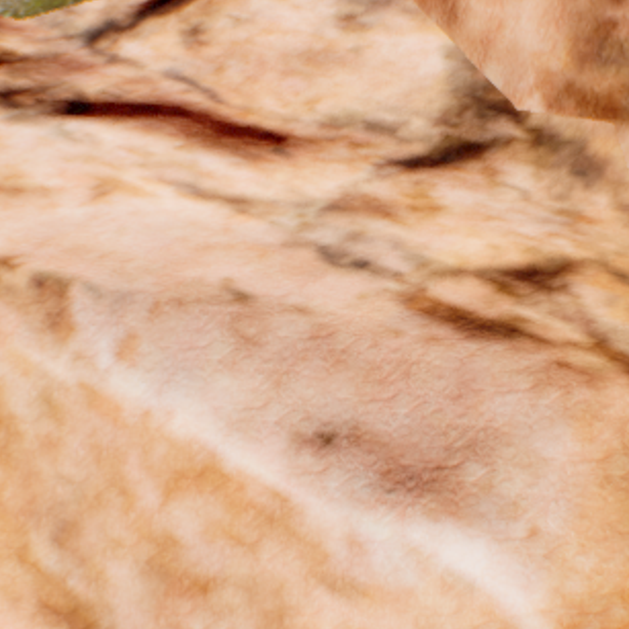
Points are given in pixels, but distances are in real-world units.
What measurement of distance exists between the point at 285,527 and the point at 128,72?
12.9 ft

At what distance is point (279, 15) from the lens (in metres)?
5.46

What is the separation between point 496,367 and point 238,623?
5.07ft

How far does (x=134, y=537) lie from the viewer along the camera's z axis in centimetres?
300

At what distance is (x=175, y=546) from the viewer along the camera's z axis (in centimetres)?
293

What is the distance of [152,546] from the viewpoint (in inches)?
117

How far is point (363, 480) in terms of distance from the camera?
2.70 m

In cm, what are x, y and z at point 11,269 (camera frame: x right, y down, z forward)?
(-147, -20, 352)

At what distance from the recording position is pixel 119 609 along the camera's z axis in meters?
2.96

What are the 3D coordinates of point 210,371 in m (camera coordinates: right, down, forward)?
(-0.45, 0.27, 3.04)

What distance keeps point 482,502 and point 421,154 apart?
8.42 feet

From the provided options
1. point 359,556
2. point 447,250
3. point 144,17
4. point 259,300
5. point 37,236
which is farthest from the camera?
point 144,17

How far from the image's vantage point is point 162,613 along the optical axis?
114 inches

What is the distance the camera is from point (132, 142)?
4583mm

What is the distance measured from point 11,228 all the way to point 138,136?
44.9 inches

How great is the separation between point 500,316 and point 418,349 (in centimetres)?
46

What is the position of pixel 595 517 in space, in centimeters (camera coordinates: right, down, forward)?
(109, 79, 236)

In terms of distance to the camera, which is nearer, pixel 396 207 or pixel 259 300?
pixel 259 300

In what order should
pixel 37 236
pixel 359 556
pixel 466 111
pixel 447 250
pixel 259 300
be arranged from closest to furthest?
pixel 359 556, pixel 259 300, pixel 447 250, pixel 37 236, pixel 466 111

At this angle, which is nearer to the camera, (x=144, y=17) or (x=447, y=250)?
(x=447, y=250)

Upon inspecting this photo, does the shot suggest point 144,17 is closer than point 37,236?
No

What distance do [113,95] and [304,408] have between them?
3254 millimetres

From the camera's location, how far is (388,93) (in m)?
4.74
